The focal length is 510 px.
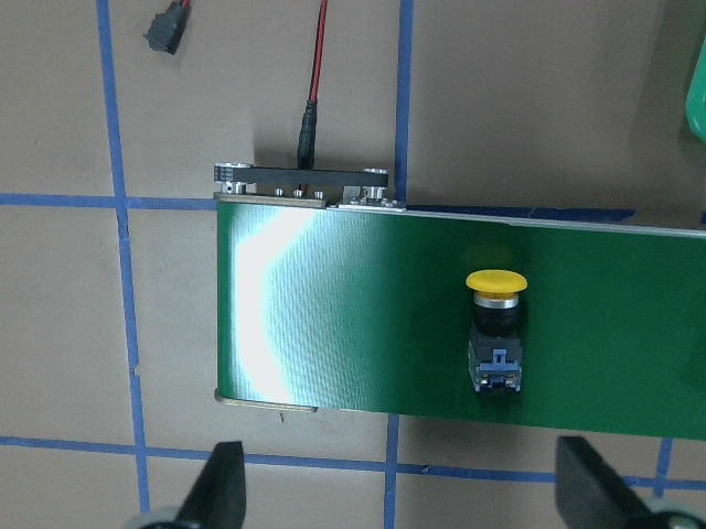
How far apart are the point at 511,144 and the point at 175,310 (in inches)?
12.48

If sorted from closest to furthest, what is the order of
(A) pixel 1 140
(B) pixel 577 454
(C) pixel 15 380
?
(B) pixel 577 454 → (A) pixel 1 140 → (C) pixel 15 380

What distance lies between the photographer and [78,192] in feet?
1.436

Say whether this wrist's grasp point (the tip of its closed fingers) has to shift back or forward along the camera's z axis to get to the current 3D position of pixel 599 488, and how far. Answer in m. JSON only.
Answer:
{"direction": "back", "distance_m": 0.043}

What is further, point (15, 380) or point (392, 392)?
point (15, 380)

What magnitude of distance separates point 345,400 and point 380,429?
105 mm

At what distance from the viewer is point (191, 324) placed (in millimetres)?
458

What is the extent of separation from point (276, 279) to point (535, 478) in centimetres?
30.4

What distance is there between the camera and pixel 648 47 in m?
0.377

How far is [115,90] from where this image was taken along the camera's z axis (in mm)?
415

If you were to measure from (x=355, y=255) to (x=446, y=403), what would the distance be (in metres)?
0.127

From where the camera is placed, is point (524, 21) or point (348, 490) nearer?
point (524, 21)

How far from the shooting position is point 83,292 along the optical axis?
1.506ft

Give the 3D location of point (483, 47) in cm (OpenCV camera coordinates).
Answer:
(9.6, -16.5, 38.6)

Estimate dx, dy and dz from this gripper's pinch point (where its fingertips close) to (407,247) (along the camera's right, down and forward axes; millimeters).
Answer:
(23, -71, 191)

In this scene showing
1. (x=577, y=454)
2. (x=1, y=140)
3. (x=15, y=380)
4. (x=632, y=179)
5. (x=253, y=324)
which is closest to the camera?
(x=577, y=454)

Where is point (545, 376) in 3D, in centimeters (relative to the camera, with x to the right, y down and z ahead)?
(13.4, 7.8, 36.1)

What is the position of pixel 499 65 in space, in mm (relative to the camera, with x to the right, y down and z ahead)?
(109, -153, 388)

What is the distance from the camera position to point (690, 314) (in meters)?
0.344

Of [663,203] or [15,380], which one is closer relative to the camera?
[663,203]

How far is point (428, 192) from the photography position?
41.3cm

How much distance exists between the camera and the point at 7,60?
416 mm

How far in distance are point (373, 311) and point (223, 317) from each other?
110mm

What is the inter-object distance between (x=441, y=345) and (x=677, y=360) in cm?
16.2

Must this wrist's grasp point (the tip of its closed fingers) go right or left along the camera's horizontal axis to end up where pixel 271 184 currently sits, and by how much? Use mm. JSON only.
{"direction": "left", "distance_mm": 73}

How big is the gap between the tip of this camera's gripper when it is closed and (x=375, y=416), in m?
0.313

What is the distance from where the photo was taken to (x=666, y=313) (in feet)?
1.130
